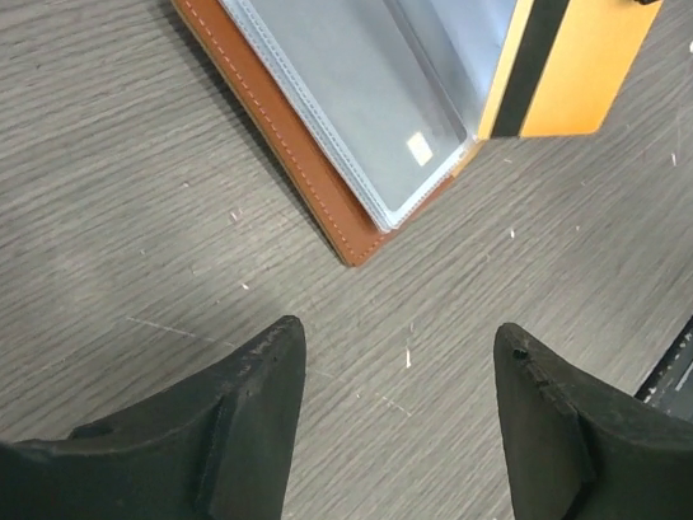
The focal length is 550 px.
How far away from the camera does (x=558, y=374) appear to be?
0.313ft

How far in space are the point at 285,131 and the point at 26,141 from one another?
0.227ft

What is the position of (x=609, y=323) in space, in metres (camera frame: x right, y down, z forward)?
(0.142, 0.034, 0.283)

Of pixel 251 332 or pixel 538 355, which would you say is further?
pixel 251 332

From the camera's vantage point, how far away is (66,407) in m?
0.154

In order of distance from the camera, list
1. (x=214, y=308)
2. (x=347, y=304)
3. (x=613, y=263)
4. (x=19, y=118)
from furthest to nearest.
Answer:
(x=613, y=263), (x=347, y=304), (x=214, y=308), (x=19, y=118)

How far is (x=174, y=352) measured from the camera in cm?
16.8

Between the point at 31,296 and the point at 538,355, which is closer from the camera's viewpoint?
the point at 538,355

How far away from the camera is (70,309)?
0.507 ft

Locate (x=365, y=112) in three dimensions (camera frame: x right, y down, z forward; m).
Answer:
(0.007, -0.051, 0.190)

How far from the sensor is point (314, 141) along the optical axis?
7.18 inches

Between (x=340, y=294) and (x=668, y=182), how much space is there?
24.1 cm

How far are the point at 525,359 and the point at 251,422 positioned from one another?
0.174 ft

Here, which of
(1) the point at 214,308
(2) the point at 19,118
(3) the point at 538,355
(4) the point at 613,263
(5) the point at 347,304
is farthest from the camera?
(4) the point at 613,263

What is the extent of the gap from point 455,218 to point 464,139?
0.033 meters

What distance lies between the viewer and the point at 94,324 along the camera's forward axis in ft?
0.517

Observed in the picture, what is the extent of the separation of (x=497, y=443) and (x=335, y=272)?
0.112 m

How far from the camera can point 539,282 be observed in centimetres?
25.4

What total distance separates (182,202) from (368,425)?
4.00 inches

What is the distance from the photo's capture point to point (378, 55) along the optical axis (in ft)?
0.633

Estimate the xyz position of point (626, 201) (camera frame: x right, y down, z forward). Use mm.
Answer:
(157, -33, 294)

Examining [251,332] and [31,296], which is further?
[251,332]

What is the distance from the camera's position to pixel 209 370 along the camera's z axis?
0.106 meters
